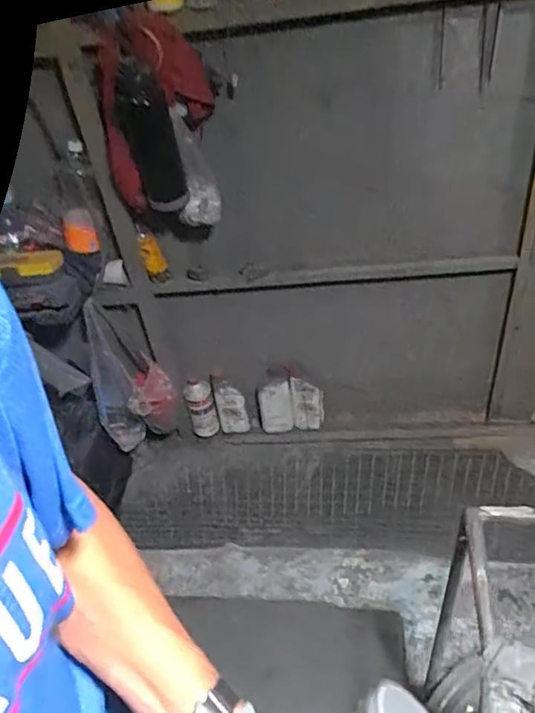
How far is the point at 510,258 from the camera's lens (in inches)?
52.30

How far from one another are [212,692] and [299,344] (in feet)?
4.14

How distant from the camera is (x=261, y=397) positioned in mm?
1634

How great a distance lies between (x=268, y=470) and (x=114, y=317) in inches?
24.03

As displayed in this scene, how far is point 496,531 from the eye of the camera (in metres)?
1.40

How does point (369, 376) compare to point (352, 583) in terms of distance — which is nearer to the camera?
point (352, 583)

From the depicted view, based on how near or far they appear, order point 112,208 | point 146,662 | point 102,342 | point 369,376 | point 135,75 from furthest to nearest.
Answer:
point 369,376 → point 102,342 → point 112,208 → point 135,75 → point 146,662

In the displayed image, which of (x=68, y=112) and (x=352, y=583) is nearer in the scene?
(x=68, y=112)

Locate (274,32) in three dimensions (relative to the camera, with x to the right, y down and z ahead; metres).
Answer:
(0.014, -0.644, 1.117)

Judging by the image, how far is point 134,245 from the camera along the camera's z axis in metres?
1.31

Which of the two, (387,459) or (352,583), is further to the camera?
(387,459)

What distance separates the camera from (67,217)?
4.177 feet

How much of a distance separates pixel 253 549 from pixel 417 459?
1.726 ft

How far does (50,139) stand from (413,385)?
3.630ft

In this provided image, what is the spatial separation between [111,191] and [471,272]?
858 millimetres

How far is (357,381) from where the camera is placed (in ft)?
5.31

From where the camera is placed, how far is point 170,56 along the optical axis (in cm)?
100.2

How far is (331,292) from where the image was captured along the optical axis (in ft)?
4.87

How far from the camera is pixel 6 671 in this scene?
25.3 centimetres

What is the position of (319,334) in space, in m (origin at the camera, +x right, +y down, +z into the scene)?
(0.145, -0.062, 1.583)

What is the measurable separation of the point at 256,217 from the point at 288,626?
98.7 cm

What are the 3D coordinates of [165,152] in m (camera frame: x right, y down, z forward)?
(-0.195, -0.389, 1.074)

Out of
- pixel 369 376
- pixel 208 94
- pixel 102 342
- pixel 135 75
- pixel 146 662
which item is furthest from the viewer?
pixel 369 376
